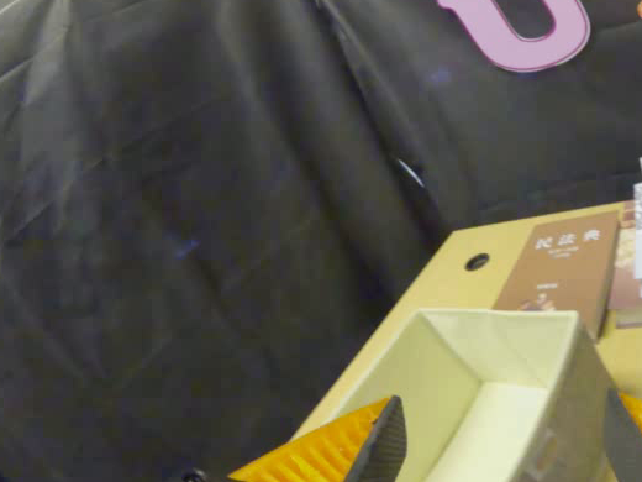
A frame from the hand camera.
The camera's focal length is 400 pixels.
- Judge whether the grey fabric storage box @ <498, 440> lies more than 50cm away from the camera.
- no
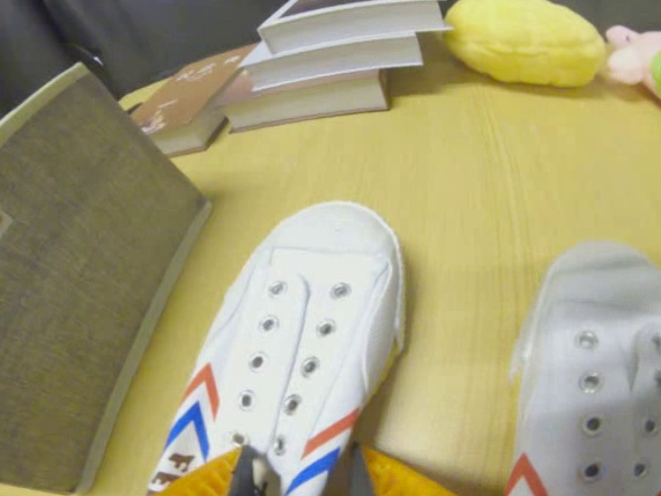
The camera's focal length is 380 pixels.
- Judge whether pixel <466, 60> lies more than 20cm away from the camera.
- yes
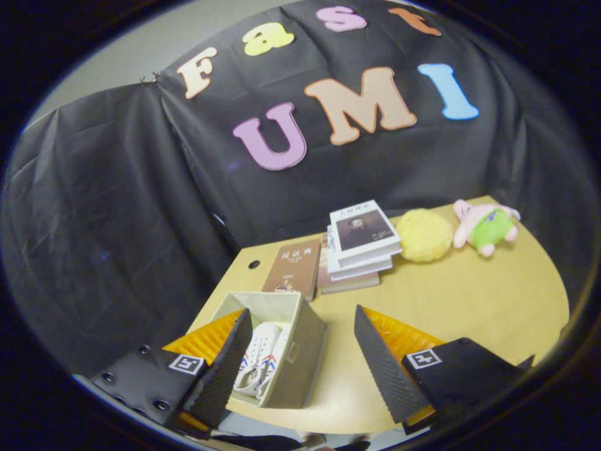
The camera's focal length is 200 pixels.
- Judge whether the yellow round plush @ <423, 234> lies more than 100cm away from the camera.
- no
